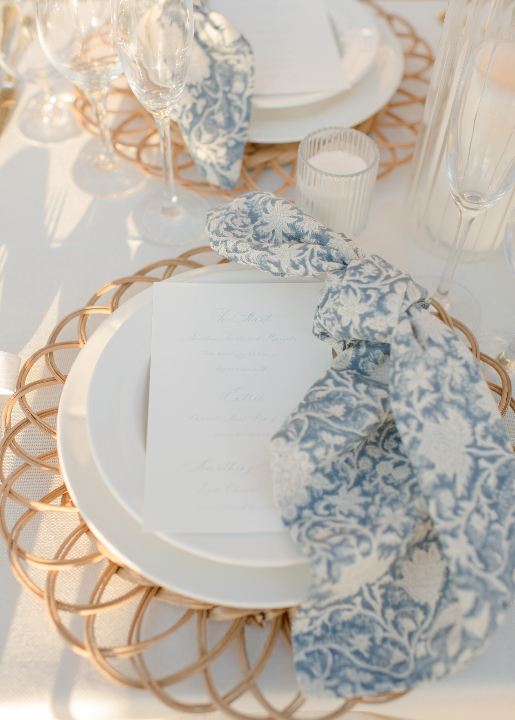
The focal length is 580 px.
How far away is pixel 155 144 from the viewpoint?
0.83 metres

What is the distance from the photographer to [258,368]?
1.70 feet

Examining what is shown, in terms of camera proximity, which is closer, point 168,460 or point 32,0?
point 168,460

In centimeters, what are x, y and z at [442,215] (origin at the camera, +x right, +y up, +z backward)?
(22, 17, -70)

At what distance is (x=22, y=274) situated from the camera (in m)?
0.71

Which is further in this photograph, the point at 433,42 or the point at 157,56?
the point at 433,42

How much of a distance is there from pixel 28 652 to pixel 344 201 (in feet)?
1.70

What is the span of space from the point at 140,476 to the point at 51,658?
0.15 meters

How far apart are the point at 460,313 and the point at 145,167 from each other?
45cm

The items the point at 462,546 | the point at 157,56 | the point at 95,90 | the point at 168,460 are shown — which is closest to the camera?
the point at 462,546

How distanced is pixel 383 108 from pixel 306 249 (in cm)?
42

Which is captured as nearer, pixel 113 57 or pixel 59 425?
pixel 59 425

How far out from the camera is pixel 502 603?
14.5 inches

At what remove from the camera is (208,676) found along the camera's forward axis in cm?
41

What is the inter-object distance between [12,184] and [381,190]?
0.50m

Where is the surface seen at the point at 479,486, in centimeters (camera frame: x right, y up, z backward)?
(15, -9, -40)

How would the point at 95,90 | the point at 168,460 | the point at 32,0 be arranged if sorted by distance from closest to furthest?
1. the point at 168,460
2. the point at 95,90
3. the point at 32,0

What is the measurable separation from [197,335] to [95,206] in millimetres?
337

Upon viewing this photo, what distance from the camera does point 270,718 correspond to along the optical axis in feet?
1.32

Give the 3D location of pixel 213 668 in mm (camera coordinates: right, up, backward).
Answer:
(-31, -223, -420)

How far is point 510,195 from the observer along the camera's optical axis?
639 mm

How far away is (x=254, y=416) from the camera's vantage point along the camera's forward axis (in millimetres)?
485

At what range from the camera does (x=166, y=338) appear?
1.75 ft
